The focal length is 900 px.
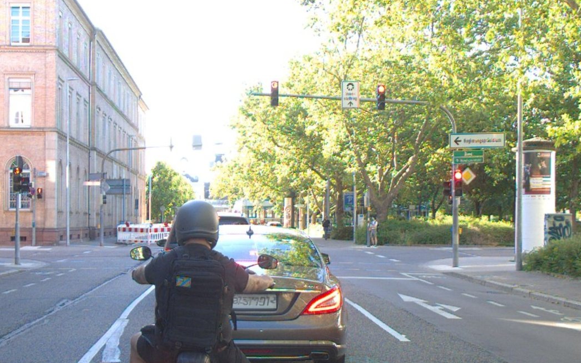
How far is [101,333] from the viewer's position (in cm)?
1206

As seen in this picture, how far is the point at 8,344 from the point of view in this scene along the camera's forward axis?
11.0 meters

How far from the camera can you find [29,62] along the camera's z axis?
47.7 m

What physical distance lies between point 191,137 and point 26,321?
38297 millimetres

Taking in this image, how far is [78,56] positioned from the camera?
56.2m

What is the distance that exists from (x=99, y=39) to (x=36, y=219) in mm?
18349

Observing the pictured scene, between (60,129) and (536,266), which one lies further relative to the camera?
(60,129)

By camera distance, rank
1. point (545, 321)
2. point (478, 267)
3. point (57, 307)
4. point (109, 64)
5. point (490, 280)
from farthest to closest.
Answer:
1. point (109, 64)
2. point (478, 267)
3. point (490, 280)
4. point (57, 307)
5. point (545, 321)

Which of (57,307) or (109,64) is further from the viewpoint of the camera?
(109,64)

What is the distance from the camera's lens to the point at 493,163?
197 ft

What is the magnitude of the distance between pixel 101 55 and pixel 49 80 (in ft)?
54.7

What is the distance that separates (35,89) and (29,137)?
2458mm

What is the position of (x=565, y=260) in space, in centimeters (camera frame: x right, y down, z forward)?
(712, 196, 2373)

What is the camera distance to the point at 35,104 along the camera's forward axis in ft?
156

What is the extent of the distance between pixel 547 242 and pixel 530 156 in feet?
19.1

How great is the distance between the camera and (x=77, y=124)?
179 ft

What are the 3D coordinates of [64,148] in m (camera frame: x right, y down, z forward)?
(-12.84, -1.83, 50.45)

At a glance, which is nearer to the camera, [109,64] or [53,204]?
[53,204]

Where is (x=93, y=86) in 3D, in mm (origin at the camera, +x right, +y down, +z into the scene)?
(-13286, -6107, 60172)

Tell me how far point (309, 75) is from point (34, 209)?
17458mm

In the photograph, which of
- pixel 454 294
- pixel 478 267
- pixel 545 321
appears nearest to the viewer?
pixel 545 321

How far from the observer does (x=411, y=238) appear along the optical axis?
53.6 meters

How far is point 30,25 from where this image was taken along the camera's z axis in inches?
1884
